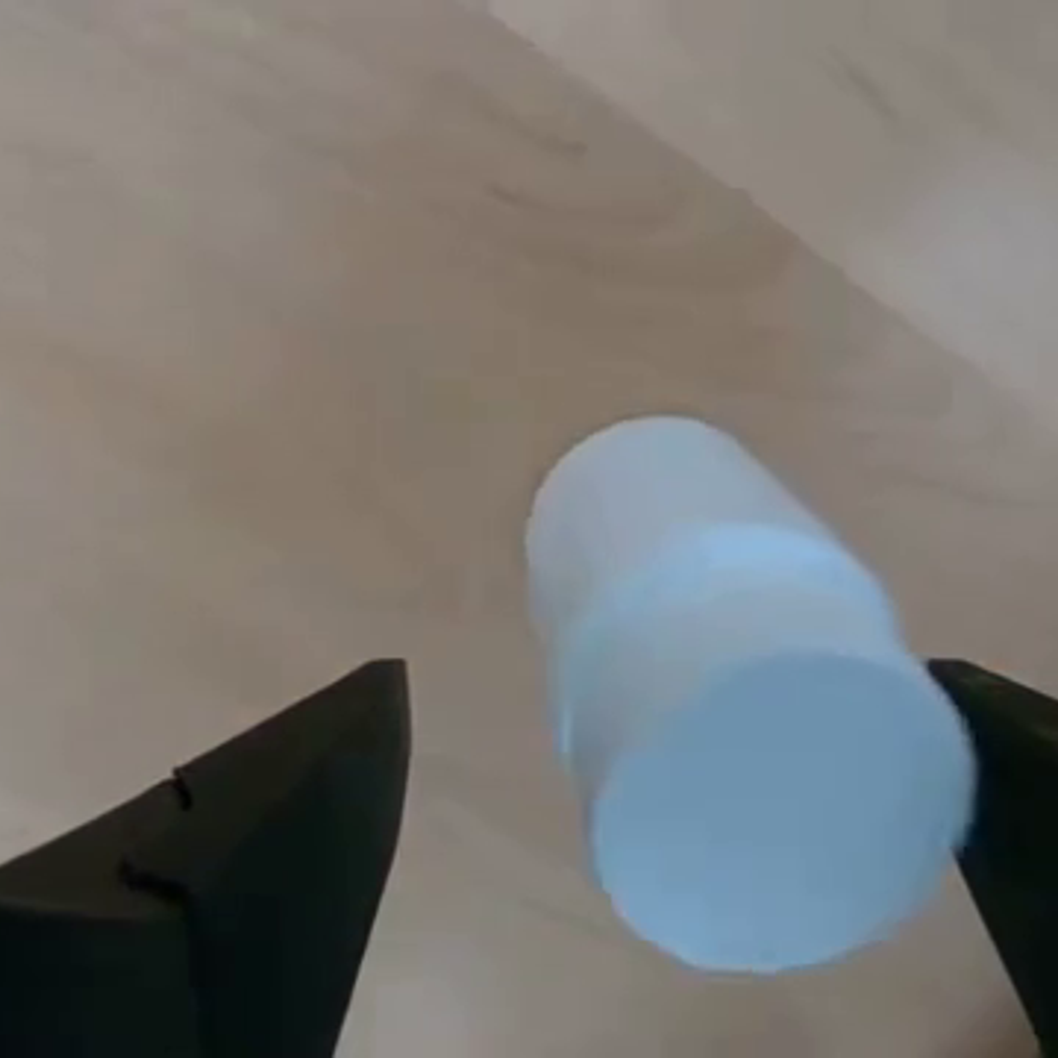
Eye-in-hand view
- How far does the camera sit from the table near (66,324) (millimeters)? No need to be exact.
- I'd estimate 131 millimeters.
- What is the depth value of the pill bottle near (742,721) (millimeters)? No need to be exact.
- It's 83 millimeters away.
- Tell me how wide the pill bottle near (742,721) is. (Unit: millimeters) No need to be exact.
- roughly 35 millimeters
